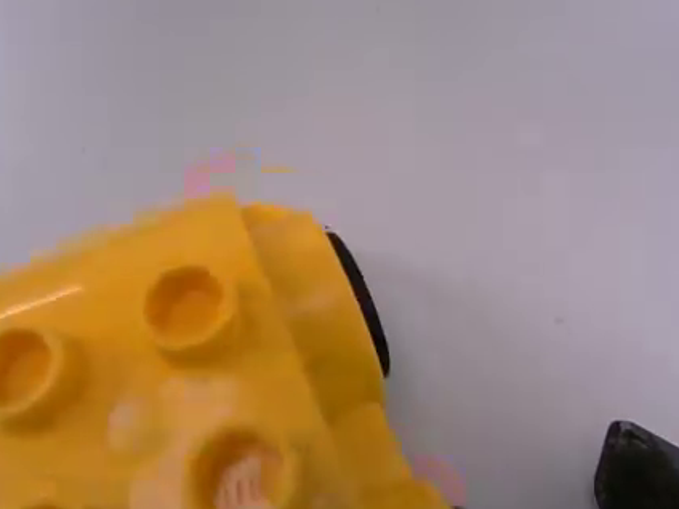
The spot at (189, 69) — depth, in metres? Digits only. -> 0.164
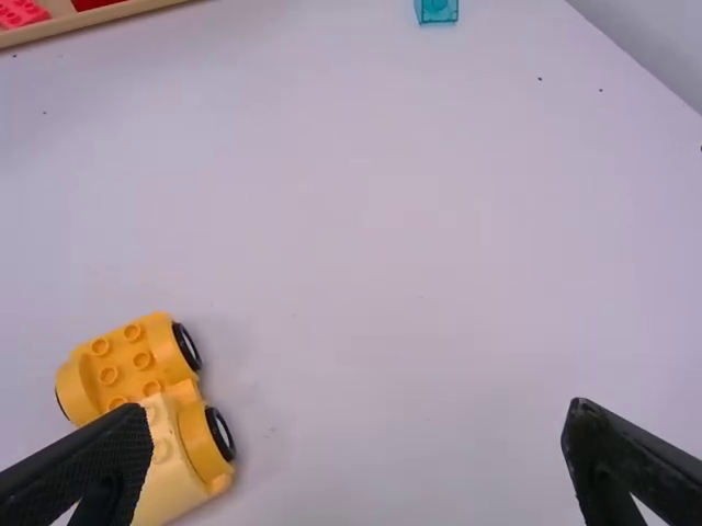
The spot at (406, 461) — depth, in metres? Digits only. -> 0.209
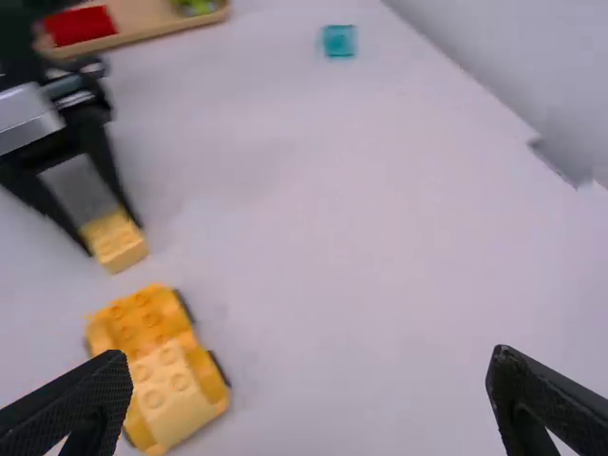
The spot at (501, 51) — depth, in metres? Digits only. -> 0.425
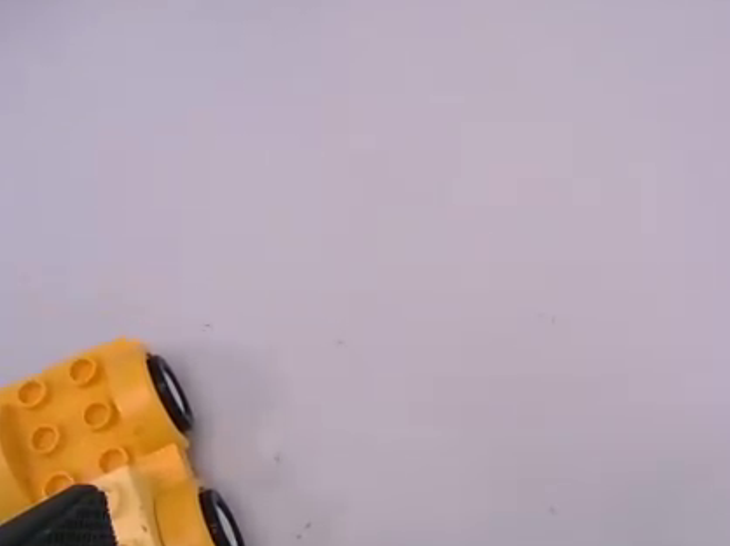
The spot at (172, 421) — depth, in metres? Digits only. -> 0.214
